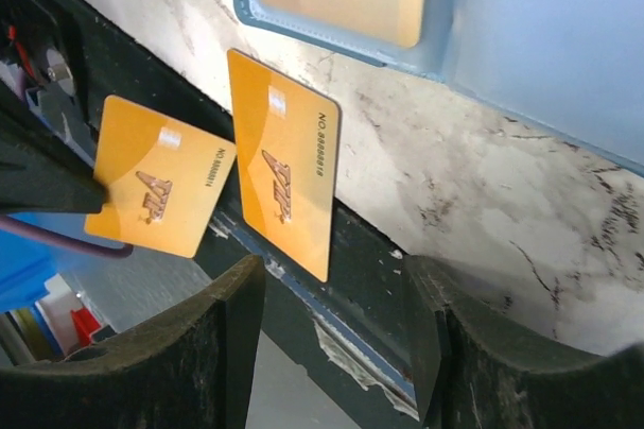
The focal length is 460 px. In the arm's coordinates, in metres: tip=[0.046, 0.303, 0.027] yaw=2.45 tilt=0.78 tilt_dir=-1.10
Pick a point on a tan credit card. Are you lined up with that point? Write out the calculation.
Tan credit card: pixel (162, 160)
Going straight down, the gripper lands at: (371, 237)
Error right in the image ≈ -0.098 m
Error up in the image ≈ 0.004 m
Image right, in the arm's axes = (cos(yaw), sin(yaw)) = (cos(2.45), sin(2.45)) = (-0.770, 0.638)
Image up, in the arm's axes = (-sin(yaw), cos(yaw)) = (-0.638, -0.770)
Move = error right * image right + error up * image up = -0.098 * (-0.770, 0.638) + 0.004 * (-0.638, -0.770) = (0.073, -0.066) m
Target = tip + move = (0.046, 0.303) + (0.073, -0.066) = (0.119, 0.237) m
Length of the move = sqrt(0.073^2 + (-0.066)^2) = 0.098 m
Lined up (within 0.02 m)? 0.098 >= 0.02, so no
